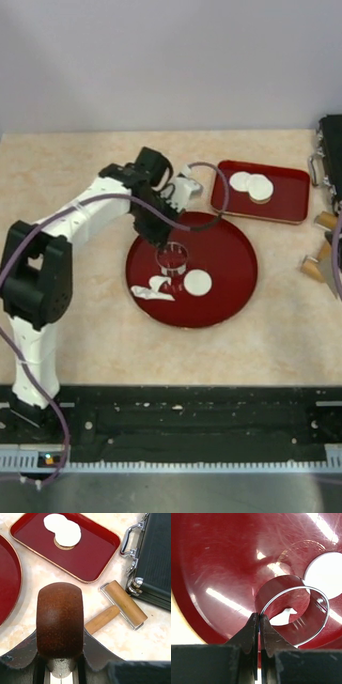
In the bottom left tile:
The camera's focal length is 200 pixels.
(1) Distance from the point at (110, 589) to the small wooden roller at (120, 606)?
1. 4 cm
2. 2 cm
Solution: 1
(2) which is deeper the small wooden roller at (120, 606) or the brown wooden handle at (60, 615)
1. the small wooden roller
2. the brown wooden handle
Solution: 1
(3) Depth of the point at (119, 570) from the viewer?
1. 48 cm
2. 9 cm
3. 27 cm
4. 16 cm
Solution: 1
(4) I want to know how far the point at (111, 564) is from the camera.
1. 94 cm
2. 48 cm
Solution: 2
